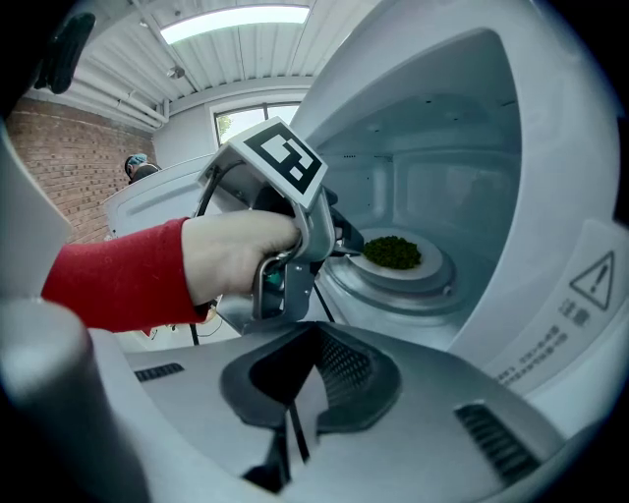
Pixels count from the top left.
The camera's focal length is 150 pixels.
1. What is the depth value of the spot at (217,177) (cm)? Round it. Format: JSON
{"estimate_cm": 10}
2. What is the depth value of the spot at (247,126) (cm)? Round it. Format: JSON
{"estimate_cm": 148}
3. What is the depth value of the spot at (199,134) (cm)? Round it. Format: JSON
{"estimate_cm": 121}
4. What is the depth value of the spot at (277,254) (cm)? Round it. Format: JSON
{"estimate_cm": 11}
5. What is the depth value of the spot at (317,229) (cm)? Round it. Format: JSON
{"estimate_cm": 11}
